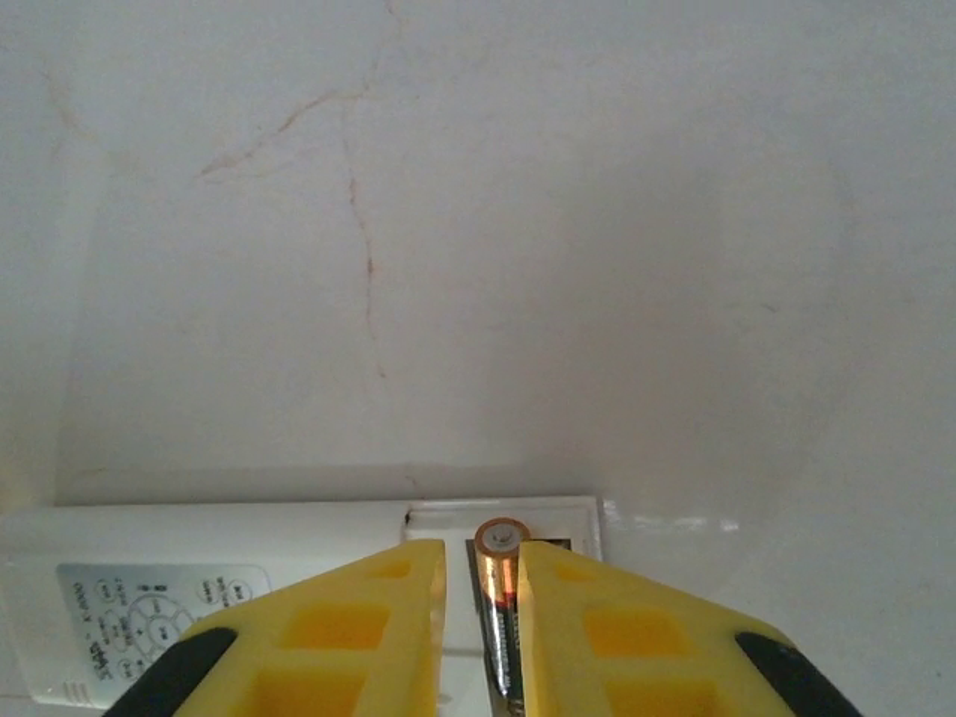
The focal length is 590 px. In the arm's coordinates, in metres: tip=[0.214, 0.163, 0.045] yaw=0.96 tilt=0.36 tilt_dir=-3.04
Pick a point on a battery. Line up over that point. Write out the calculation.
Battery: at (501, 542)
Spot straight below the gripper: (504, 522)
Offset right in the picture ≈ 0.000 m
Offset up in the picture ≈ -0.002 m
Picture right, in the arm's axes = (cos(yaw), sin(yaw)) = (cos(0.96), sin(0.96)) = (0.574, 0.819)
Picture up, in the arm's axes = (-sin(yaw), cos(yaw)) = (-0.819, 0.574)
Move = offset right × picture right + offset up × picture up = 0.000 × (0.574, 0.819) + (-0.002) × (-0.819, 0.574) = (0.002, -0.001) m
Goal = tip + move = (0.214, 0.163) + (0.002, -0.001) = (0.216, 0.162) m
Distance to move = √(0.002² + (-0.001)²) = 0.002 m
Lined up already (within 0.02 m)? 0.002 < 0.02, so yes
